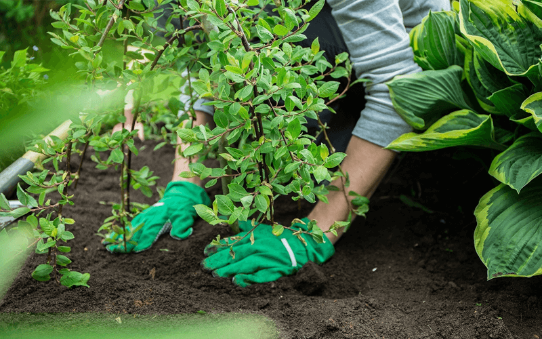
> Of the two, the glove cuff at [188, 192] and the variegated hosta leaf at [451, 133], which one is farther back?
the glove cuff
> What is the depth value of the green rubber glove at [265, 255]? A rough figure will do.
33 in
> Tell which is farther away: the point at [261, 175] or the point at [410, 289].
the point at [410, 289]
> Which sits further from the lens, the point at [441, 93] or the point at [459, 174]?
the point at [459, 174]
